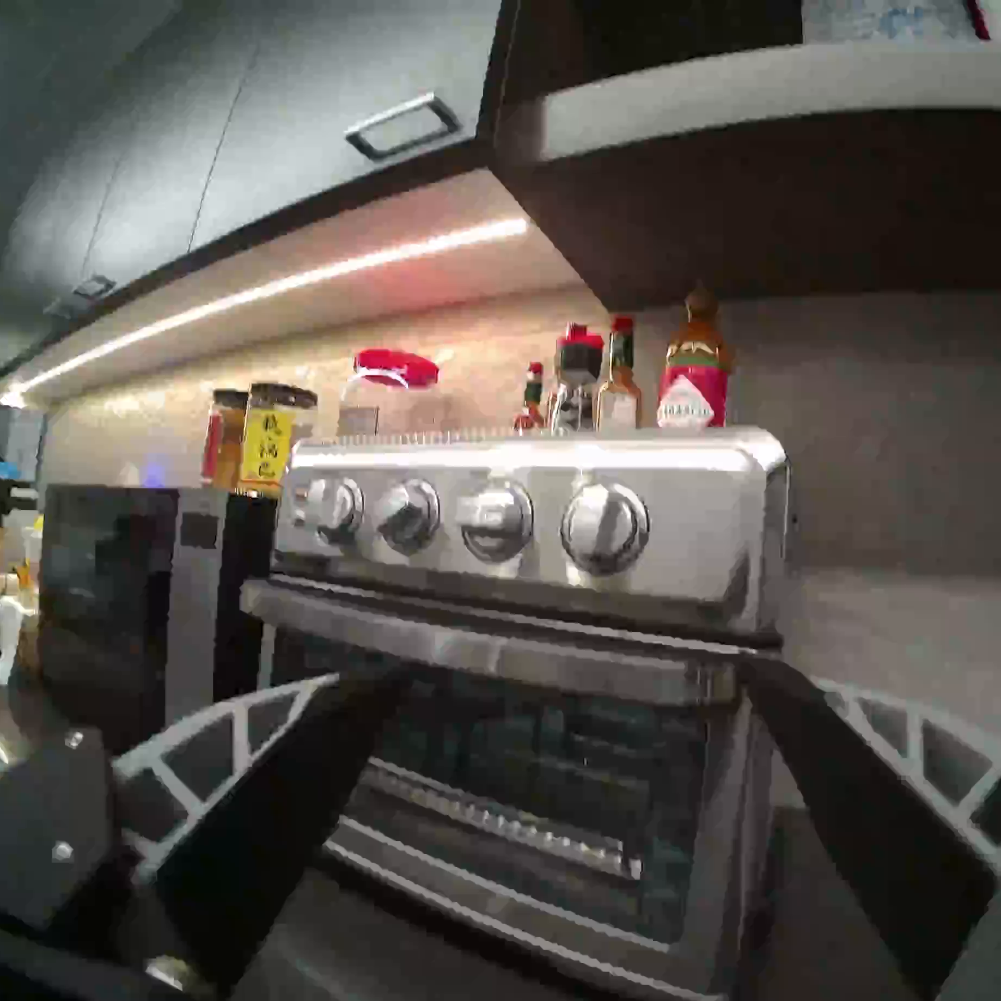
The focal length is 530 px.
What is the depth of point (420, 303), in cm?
83.7
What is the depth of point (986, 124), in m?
0.303
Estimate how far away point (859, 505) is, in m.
0.583
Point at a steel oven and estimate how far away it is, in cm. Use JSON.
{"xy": [571, 594], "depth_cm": 29.7}
